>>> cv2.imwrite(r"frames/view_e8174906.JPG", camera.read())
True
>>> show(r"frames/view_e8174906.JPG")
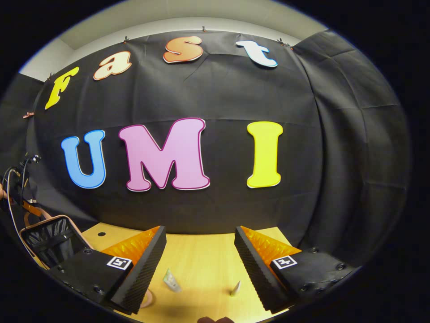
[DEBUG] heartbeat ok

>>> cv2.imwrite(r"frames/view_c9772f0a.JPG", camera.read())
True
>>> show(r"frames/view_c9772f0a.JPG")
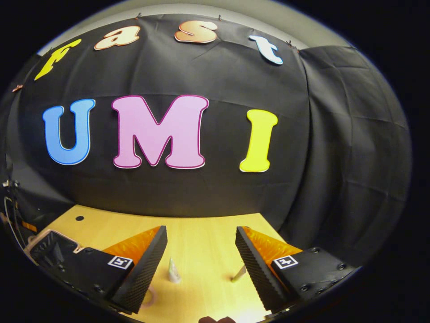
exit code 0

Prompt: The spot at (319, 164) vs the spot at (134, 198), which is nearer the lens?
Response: Pretty sure it's the spot at (134, 198).

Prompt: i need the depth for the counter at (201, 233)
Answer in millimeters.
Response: Estimated at 533 mm.

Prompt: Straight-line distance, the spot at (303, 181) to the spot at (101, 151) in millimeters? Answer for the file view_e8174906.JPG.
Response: roughly 949 mm

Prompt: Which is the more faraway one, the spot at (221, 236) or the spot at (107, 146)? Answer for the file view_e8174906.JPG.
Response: The spot at (221, 236), by depth.

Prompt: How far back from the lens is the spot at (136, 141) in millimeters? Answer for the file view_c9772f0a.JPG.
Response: It's about 455 mm away.

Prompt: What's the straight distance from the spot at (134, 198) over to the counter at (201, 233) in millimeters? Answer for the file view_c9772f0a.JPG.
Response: About 336 mm.

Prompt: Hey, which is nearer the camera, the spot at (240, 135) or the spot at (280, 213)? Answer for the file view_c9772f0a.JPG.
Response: The spot at (240, 135), it seems.

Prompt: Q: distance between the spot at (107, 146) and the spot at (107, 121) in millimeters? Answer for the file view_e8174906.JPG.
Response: 133 mm

